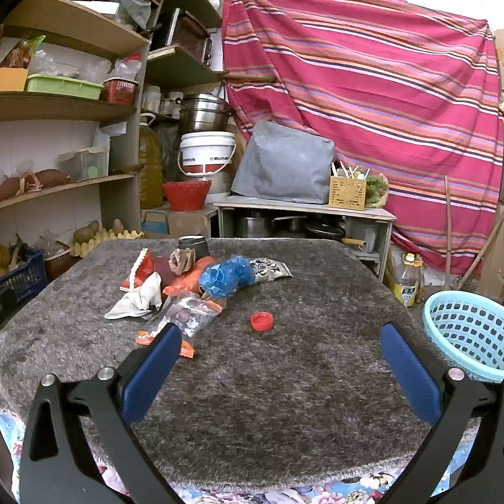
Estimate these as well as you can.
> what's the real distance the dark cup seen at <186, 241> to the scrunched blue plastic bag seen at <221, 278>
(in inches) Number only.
7.0
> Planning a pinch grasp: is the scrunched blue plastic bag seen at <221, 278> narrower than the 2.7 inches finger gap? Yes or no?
Yes.
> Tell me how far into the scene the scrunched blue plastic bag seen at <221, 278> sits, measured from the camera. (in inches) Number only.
12.5
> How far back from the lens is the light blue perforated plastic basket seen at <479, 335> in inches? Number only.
14.4
